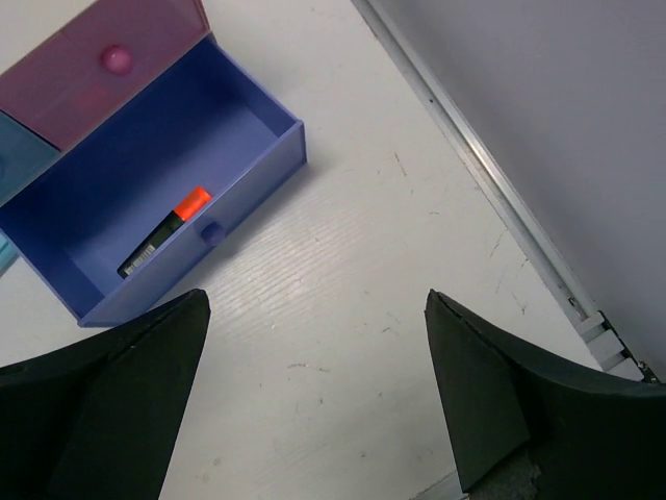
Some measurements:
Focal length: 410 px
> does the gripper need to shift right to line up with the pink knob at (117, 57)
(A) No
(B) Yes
(A)
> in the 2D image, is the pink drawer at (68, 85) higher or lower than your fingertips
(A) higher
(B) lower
(A)
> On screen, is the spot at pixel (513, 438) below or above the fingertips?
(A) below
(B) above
(A)
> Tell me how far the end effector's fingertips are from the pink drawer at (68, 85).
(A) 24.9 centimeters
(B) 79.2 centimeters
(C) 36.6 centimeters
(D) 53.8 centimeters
(A)
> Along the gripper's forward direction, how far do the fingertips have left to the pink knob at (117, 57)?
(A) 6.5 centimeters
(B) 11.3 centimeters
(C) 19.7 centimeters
(C)
